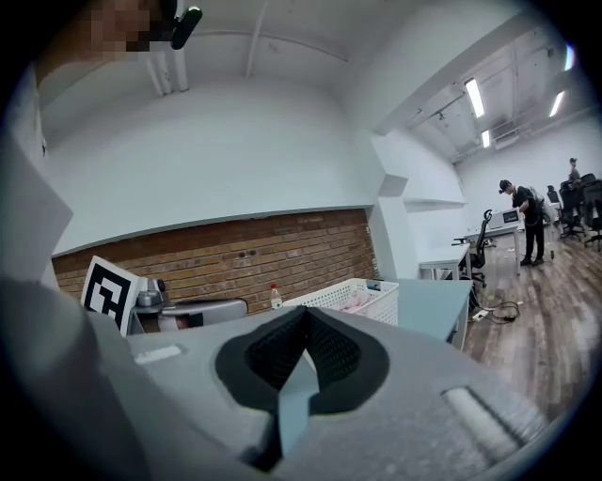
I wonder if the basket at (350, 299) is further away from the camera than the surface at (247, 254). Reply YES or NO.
NO
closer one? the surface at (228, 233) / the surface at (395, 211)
the surface at (228, 233)
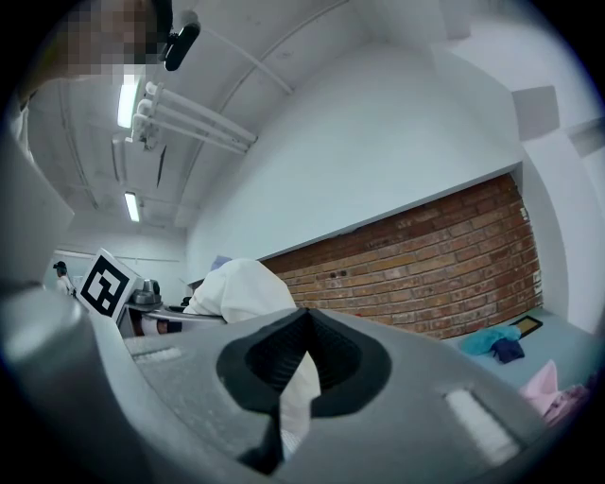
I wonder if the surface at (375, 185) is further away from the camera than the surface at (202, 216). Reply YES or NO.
NO
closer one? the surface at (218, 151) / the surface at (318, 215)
the surface at (318, 215)
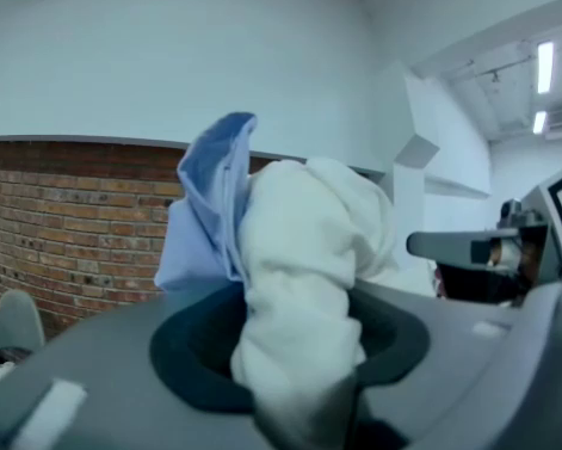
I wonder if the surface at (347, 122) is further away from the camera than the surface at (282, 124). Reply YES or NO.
YES
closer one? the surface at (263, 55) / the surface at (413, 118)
the surface at (263, 55)
